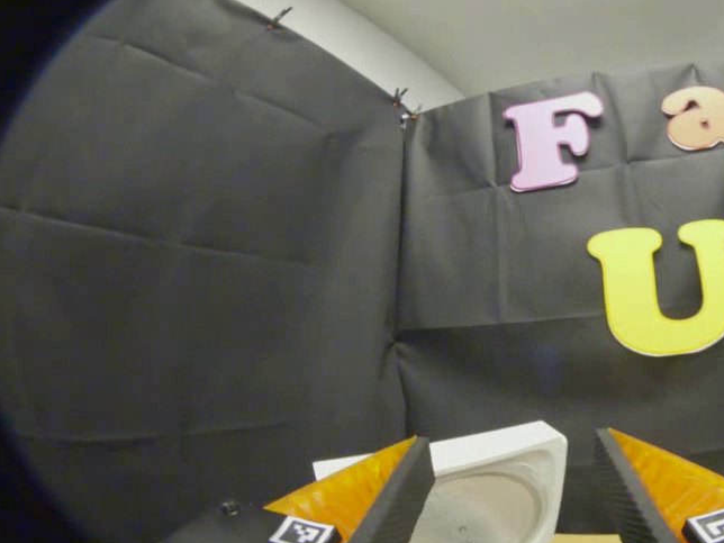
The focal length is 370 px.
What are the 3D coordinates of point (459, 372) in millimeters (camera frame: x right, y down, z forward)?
(232, 291, 847)

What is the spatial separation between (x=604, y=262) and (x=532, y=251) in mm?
186

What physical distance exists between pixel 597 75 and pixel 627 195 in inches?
20.43

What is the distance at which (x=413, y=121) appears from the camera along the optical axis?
1263 mm

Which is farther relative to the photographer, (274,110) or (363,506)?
(274,110)

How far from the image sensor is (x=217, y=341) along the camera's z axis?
2.288 feet

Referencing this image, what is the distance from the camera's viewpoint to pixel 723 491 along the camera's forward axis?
44 mm

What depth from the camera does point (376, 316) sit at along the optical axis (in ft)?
3.26

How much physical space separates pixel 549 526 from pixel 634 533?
36.9 centimetres

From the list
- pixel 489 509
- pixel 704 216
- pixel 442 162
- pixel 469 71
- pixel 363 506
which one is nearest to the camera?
pixel 363 506

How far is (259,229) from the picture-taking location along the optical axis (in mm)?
810

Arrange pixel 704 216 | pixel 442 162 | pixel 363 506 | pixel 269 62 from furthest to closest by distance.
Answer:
pixel 442 162 → pixel 269 62 → pixel 704 216 → pixel 363 506

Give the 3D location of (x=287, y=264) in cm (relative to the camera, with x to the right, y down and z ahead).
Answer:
(-18.1, -1.8, 84.6)

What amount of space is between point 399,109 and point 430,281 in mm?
791

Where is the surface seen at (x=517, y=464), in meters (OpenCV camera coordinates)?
(0.131, 0.215, 0.276)

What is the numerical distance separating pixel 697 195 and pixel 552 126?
48.2cm

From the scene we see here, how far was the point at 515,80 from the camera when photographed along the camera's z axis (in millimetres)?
2272

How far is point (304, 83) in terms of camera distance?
3.080 feet

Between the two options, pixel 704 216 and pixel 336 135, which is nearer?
pixel 704 216

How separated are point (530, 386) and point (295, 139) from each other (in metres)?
0.92

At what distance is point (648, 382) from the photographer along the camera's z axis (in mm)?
532

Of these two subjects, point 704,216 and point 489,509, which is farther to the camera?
point 704,216

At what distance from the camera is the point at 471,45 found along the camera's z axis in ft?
6.77
